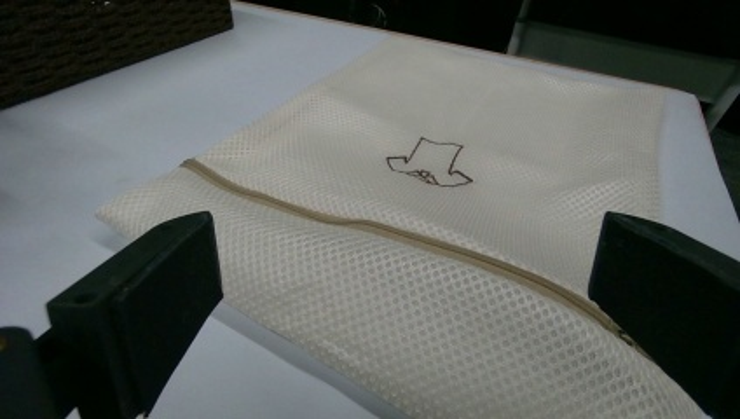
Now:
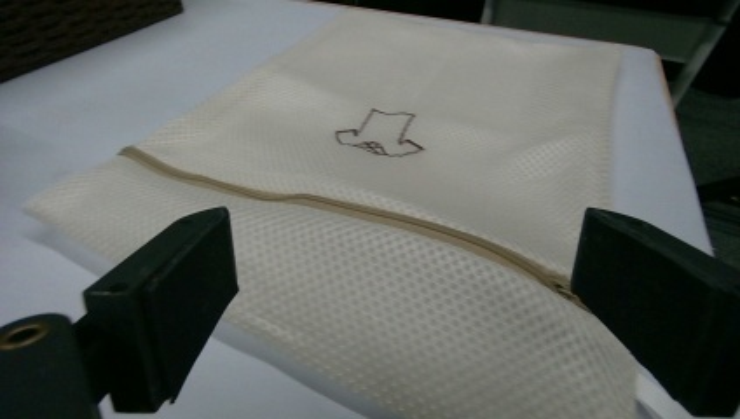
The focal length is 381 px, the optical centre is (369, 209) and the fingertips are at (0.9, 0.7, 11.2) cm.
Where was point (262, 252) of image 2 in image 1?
[330, 275]
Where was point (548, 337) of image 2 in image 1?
[613, 382]
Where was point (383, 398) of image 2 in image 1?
out of view
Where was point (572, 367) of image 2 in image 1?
[638, 415]
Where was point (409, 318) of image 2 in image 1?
[462, 346]
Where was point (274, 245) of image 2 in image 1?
[342, 269]
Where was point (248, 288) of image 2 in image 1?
[316, 310]
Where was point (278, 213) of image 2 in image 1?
[343, 238]
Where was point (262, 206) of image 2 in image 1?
[327, 230]
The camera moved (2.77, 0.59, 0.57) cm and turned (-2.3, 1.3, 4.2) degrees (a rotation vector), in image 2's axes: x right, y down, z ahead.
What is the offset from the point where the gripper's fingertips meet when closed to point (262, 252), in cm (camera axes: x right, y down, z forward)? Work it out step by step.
In image 1: (330, 275)
Lens distortion: small
Without the rotation = (330, 275) rotated by (2.3, -1.3, -4.2) degrees = (326, 262)
Parallax in x = 326 - 262 = 64 px
Pixels from centre = 326 - 369 = -43 px
Depth = (focal length × move right - pixels from centre × move ahead) / parallax = (381 × 2.77 - (-43) × 0.57) / 64 = (1055.37 - (-24.51)) / 64 = 1079.88 / 64 = 16.9 cm
Right of the camera = (x - centre x) × depth / focal length = (262 - 369) × 16.9 / 381 = -4.7 cm
Down from the camera = (y - centre y) × depth / focal length = (252 - 209) × 16.9 / 381 = 1.9 cm
From the fingertips = (right, down, depth) - fingertips = (-4.7, 1.9, 16.9) - (0.9, 0.7, 11.2) = (-5.6, 1.2, 5.7) cm
Between the fingers? no
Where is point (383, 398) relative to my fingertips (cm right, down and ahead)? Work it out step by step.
In image 1: out of view, so can't triangulate
Estimated depth ≈ 13.7 cm
Right of the camera = (x - centre x) × depth / focal length = (383 - 369) × 13.7 / 381 = 0.5 cm
Down from the camera = (y - centre y) × depth / focal length = (398 - 209) × 13.7 / 381 = 6.8 cm
From the fingertips = (right, down, depth) - fingertips = (0.5, 6.8, 13.7) - (0.9, 0.7, 11.2) = (-0.4, 6.1, 2.5) cm
Between the fingers? no
